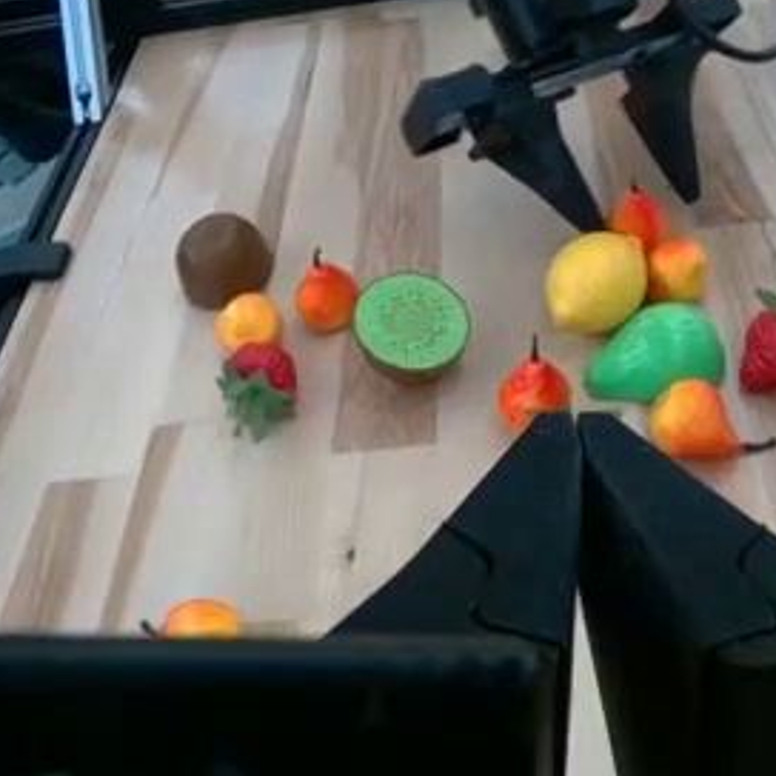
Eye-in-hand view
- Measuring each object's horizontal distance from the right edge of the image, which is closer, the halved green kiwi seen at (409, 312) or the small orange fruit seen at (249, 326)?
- the halved green kiwi
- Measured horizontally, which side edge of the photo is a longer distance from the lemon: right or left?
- left
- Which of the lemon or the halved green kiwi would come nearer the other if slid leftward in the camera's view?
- the lemon
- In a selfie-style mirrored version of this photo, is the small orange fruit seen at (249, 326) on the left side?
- no
